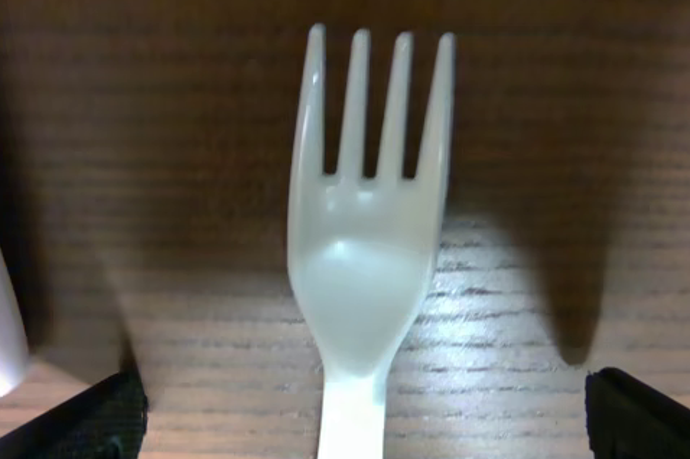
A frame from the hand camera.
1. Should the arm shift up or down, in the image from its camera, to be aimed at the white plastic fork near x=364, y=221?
up
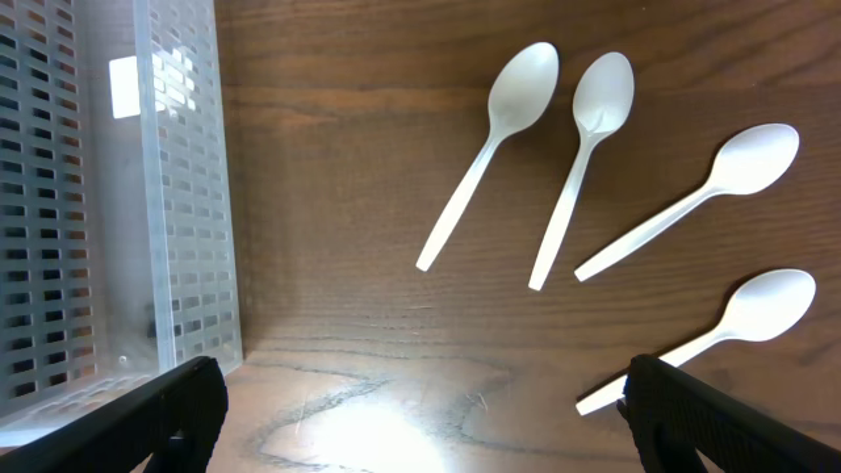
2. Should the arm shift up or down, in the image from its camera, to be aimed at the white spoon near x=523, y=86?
up
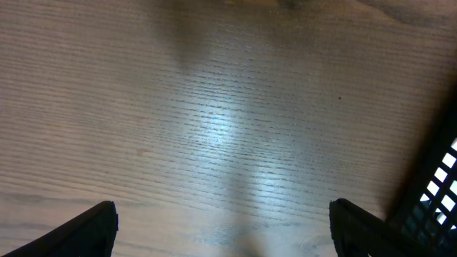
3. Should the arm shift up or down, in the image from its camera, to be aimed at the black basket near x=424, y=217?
down
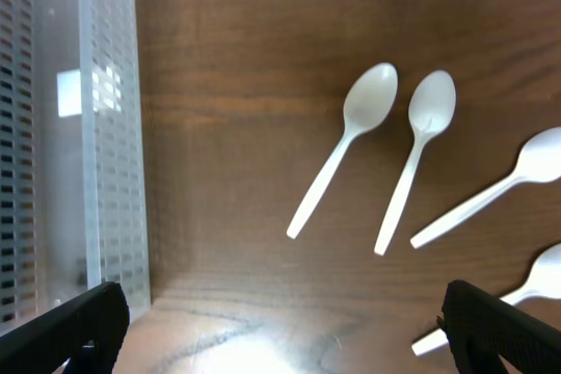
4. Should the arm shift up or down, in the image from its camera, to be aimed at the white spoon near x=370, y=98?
up
